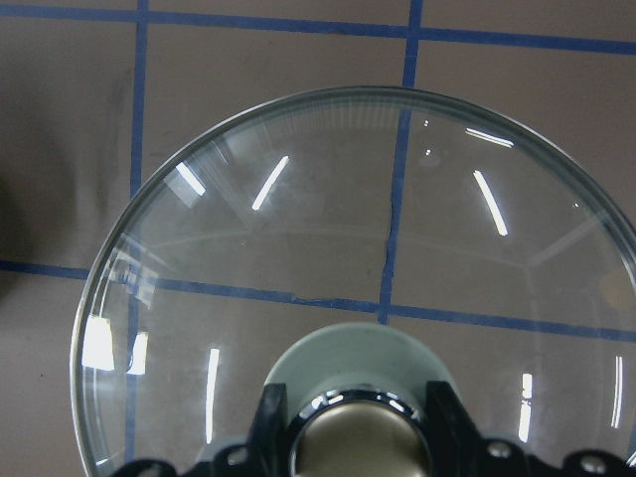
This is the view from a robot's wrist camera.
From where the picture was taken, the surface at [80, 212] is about 42.9 centimeters away.
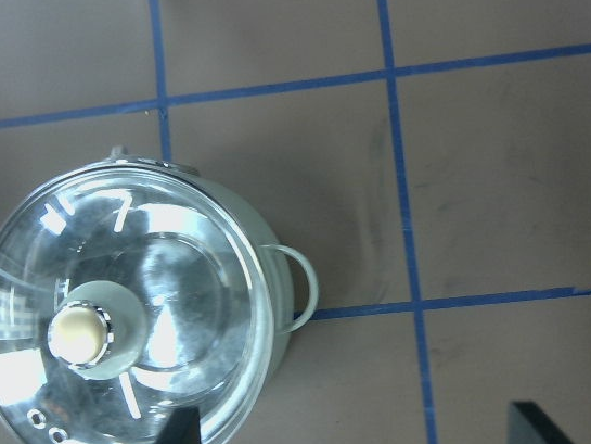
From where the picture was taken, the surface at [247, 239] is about 39.0 centimeters away.
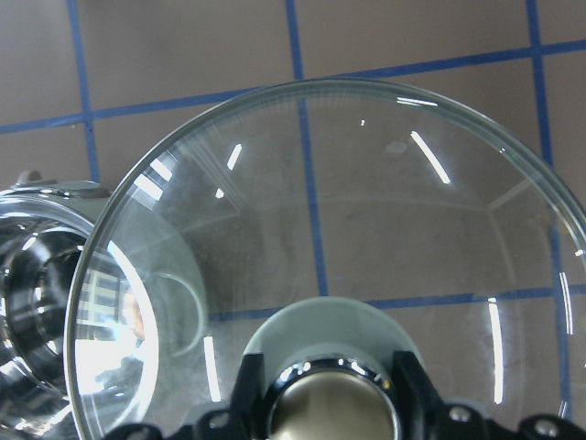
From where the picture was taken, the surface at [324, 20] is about 42.7 centimeters away.
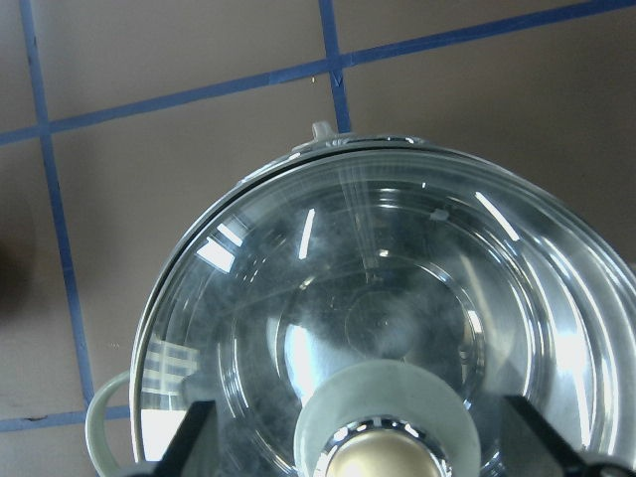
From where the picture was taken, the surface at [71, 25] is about 36.9 centimeters away.
